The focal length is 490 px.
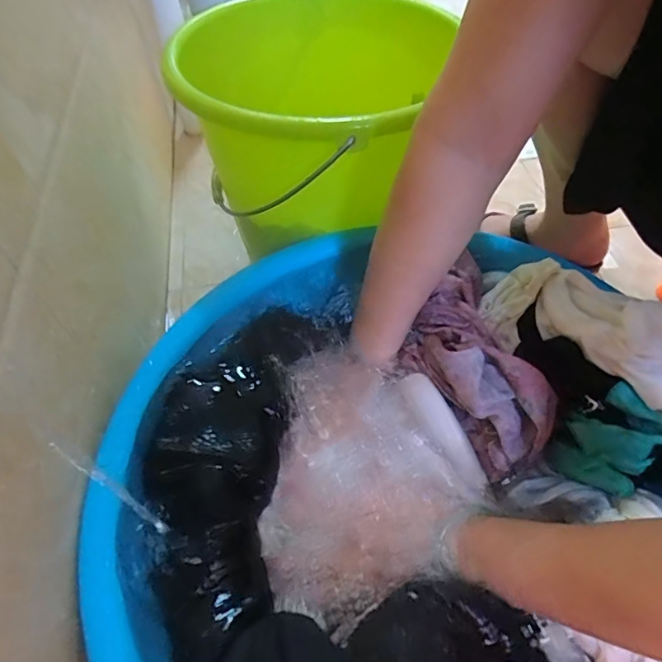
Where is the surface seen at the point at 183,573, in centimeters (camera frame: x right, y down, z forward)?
(-9.6, 15.9, 33.6)

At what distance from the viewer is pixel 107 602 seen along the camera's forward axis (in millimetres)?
329

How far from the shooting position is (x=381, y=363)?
448 mm

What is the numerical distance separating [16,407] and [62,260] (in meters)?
0.139

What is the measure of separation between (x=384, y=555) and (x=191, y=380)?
8.20 inches

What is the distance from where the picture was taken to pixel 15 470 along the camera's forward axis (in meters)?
0.297

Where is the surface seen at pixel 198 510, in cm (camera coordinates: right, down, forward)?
(-9.2, 12.6, 35.6)

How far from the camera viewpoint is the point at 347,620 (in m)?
0.341

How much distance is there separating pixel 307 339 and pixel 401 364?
0.288 ft

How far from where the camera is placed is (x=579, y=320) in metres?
0.387

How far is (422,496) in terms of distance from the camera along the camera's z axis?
1.222 feet

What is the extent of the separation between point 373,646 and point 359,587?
0.147 ft

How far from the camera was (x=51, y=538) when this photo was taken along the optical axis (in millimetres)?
321

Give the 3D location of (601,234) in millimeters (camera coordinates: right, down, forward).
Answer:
(357, -127, 621)

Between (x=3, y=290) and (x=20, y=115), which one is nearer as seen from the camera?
(x=3, y=290)

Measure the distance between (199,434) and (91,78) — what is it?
1.289 feet

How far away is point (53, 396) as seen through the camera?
0.353 metres

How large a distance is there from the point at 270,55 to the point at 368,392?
44.0cm

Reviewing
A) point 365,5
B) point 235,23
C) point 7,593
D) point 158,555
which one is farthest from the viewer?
point 365,5

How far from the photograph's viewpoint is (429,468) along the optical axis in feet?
1.251

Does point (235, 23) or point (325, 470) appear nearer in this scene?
point (325, 470)

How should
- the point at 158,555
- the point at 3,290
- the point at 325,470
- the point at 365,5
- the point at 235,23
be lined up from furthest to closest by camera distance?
the point at 365,5 > the point at 235,23 > the point at 325,470 > the point at 158,555 > the point at 3,290

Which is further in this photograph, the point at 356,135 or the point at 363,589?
the point at 356,135
